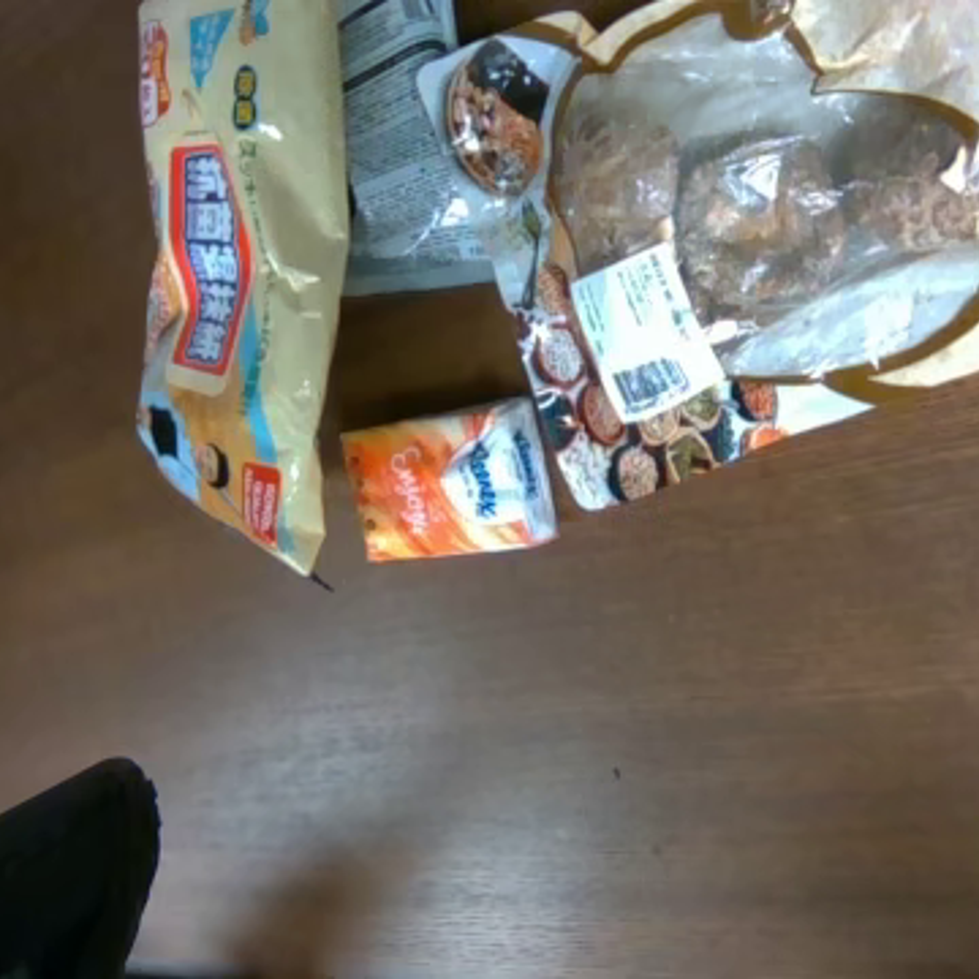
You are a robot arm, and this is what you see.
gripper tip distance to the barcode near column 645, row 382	0.204 meters
